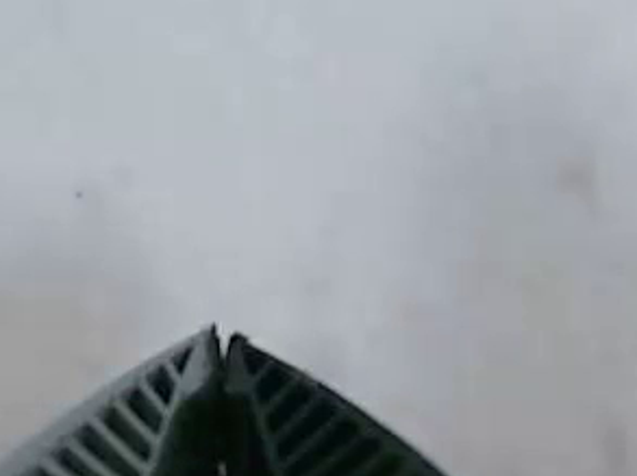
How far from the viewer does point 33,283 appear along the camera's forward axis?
0.143m

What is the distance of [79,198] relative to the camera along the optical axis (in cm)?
14.5

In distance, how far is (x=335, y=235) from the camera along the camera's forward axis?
15.1 centimetres

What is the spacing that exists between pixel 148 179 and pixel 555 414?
0.071m

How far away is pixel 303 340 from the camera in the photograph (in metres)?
0.148

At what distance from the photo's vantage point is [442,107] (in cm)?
15.6

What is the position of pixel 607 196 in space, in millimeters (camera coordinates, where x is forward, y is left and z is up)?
(159, -45, 7)

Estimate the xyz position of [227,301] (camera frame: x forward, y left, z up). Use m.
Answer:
(0.147, 0.014, -0.009)

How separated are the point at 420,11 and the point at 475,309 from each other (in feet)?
0.157

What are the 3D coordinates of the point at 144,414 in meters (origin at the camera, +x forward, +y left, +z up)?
(0.113, 0.020, -0.020)

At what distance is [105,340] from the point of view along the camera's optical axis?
14.3 centimetres

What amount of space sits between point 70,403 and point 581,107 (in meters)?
0.091

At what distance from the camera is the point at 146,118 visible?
0.486 feet

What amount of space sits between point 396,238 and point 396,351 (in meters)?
0.017

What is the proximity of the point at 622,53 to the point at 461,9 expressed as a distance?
1.07 inches

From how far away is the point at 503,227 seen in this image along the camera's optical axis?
15.5 cm

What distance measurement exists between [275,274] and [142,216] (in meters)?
0.022

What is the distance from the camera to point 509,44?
0.160 meters
